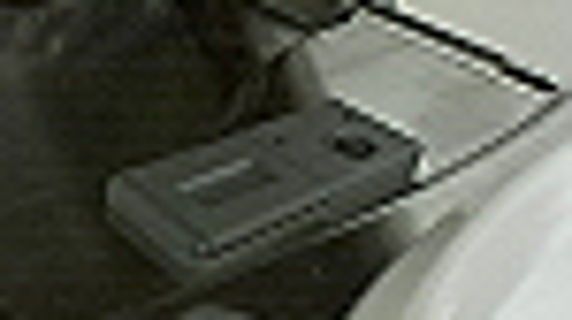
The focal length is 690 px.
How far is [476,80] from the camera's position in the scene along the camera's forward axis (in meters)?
0.626

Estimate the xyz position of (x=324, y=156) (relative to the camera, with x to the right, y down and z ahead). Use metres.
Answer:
(0.022, -0.002, 0.444)

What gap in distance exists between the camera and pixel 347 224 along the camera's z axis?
0.383m

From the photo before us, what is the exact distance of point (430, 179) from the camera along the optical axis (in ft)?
1.530

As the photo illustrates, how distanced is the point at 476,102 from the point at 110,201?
0.333 meters

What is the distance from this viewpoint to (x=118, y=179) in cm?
38.6

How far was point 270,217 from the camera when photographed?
383 millimetres

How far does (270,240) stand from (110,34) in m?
0.346

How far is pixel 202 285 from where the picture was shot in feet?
1.057

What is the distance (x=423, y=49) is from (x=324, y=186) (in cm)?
29.0

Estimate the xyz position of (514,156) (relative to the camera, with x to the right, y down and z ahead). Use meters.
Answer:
(0.150, -0.001, 0.501)

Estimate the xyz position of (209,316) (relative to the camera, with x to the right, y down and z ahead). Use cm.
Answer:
(-3.1, 6.4, 27.8)

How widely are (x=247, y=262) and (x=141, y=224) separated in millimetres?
61

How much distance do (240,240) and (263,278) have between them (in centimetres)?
4.4

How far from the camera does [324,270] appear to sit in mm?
336

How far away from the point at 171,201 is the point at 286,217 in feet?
0.213

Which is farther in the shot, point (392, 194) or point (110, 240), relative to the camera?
point (392, 194)

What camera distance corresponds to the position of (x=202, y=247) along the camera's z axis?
1.145ft

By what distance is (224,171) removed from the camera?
0.409 metres
